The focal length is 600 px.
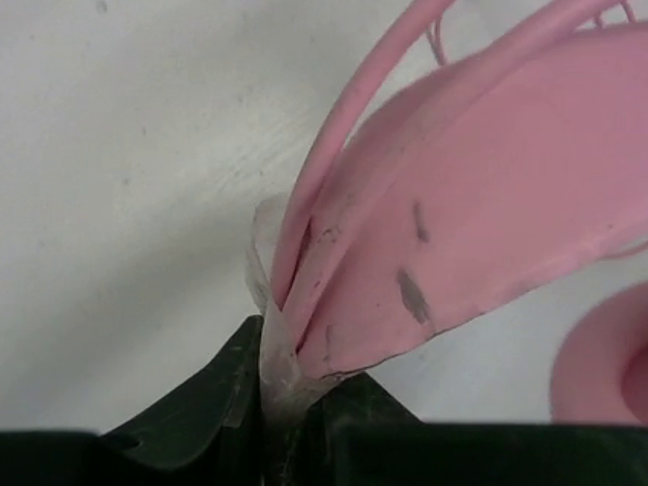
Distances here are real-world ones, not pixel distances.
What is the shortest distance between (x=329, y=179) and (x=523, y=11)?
415 millimetres

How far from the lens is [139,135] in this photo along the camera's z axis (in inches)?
15.51

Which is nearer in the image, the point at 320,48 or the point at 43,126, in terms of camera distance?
the point at 43,126

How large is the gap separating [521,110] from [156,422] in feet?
0.249

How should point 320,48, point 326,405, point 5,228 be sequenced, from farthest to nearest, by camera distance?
1. point 320,48
2. point 5,228
3. point 326,405

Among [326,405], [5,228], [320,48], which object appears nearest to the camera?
[326,405]

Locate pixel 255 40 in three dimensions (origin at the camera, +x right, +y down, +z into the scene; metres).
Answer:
(-0.047, -0.138, 0.411)

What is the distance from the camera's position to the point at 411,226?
10.1 centimetres

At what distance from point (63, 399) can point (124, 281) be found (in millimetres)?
87

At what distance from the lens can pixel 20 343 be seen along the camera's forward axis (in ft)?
1.243

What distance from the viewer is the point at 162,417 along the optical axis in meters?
0.083

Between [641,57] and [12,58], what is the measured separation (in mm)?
379

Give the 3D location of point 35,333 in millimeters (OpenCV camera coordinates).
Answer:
(-188, 59, 381)

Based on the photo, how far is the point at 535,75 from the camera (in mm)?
103

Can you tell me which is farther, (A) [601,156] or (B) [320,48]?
(B) [320,48]

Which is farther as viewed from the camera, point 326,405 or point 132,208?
point 132,208

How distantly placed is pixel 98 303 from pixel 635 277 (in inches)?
16.48

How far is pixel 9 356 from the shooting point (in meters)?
0.378

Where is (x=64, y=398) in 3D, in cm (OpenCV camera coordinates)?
(-17.2, 10.3, 38.7)

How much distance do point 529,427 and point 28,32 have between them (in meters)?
0.420

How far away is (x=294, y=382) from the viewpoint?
10.5cm

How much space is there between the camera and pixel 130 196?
1.291 feet

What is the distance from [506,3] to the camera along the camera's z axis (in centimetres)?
45.8
